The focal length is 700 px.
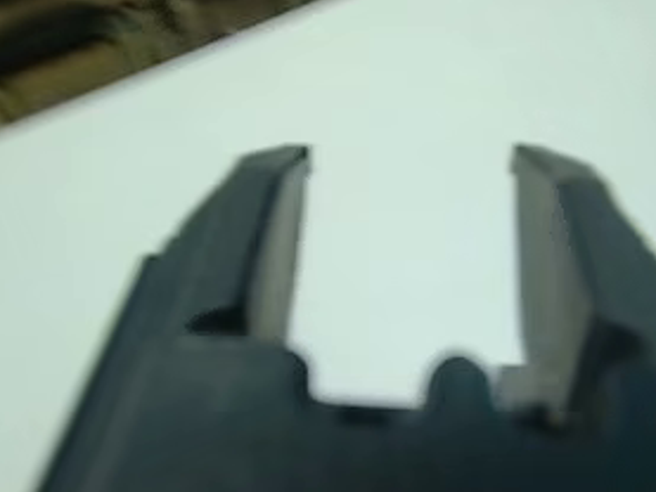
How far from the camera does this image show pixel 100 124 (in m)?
0.58

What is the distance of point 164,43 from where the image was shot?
7.894ft

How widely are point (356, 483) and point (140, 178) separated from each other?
0.45 m

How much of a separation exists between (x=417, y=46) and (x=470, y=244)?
0.804 ft

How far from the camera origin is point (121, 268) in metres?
0.40

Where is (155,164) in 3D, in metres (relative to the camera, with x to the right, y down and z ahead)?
(-0.117, -0.056, 0.492)

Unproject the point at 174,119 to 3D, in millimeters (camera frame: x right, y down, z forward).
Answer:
(-116, -96, 542)

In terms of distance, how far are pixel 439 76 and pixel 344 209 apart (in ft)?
0.48

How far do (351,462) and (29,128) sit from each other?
62.1cm

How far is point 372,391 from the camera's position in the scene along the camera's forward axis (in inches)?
10.80

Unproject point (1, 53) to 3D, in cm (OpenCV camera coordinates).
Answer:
(-89.0, -53.1, 200.9)

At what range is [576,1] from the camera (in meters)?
0.50

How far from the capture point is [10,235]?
0.47m

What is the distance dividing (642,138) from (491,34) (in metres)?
0.18

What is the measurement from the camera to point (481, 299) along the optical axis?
0.30m

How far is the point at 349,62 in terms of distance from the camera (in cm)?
53.7

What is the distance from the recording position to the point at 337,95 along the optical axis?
49.5 cm
